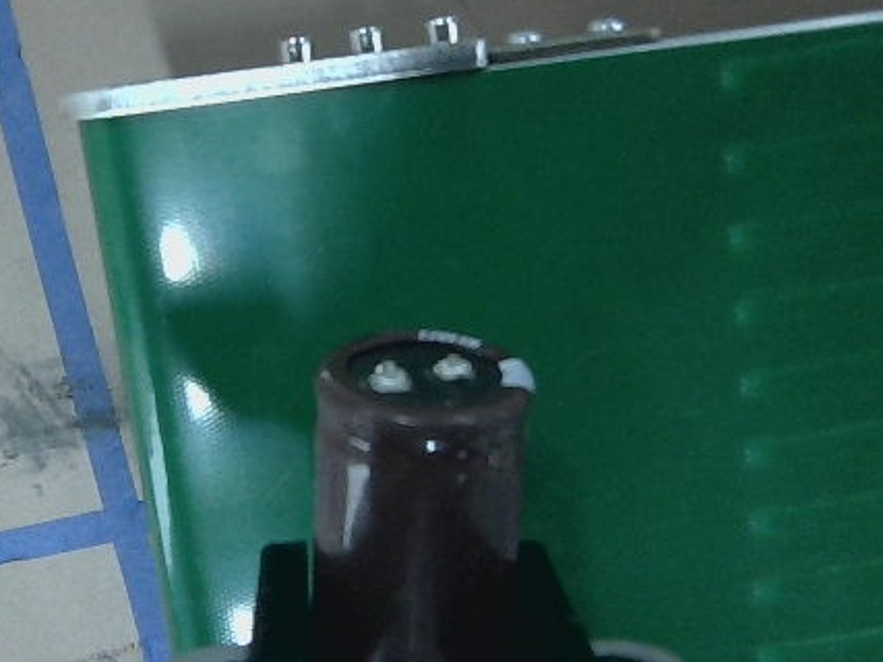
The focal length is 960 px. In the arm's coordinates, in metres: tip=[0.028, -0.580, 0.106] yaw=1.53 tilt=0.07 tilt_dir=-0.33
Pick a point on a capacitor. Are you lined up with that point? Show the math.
Capacitor: pixel (418, 526)
Spot straight below the gripper: (400, 603)
Gap right in the picture ≈ 0.001 m
Gap up in the picture ≈ 0.026 m
Picture right, in the arm's axes = (cos(yaw), sin(yaw)) = (cos(1.53), sin(1.53)) = (0.041, 0.999)
Picture up, in the arm's axes = (-sin(yaw), cos(yaw)) = (-0.999, 0.041)
Move = gap right × picture right + gap up × picture up = 0.001 × (0.041, 0.999) + 0.026 × (-0.999, 0.041) = (-0.026, 0.002) m
Goal = tip + move = (0.028, -0.580) + (-0.026, 0.002) = (0.002, -0.578) m
Length of the move = √((-0.026)² + 0.002²) = 0.026 m
Lined up (within 0.02 m)? 0.026 ≥ 0.02, so no
